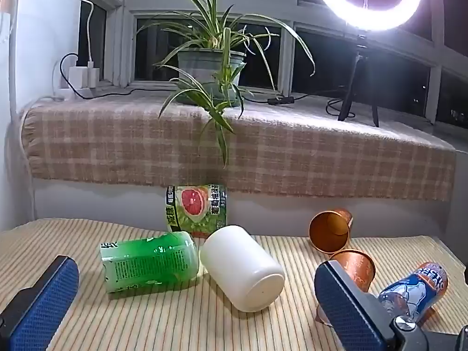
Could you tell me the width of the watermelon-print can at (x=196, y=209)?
Roughly 9.3 cm.
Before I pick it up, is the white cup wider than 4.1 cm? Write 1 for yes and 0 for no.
1
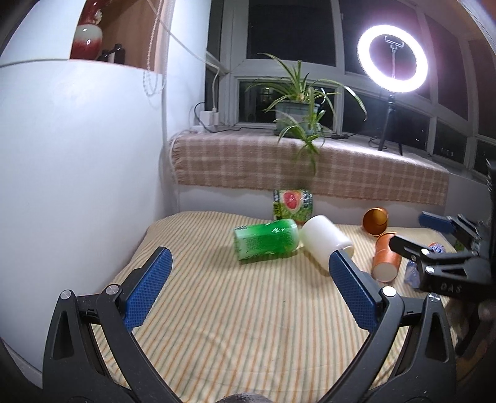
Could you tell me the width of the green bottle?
Roughly 5.6 cm.
